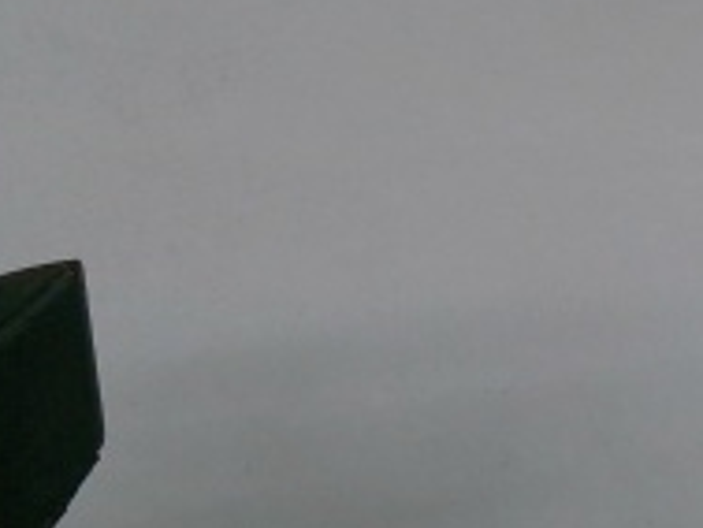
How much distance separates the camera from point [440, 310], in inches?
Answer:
6.9
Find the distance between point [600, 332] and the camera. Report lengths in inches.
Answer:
6.8
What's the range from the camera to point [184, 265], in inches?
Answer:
7.0
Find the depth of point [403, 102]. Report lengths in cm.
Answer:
21.3
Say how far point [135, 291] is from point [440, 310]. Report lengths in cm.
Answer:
6.4
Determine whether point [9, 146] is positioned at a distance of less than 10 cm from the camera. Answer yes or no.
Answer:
no
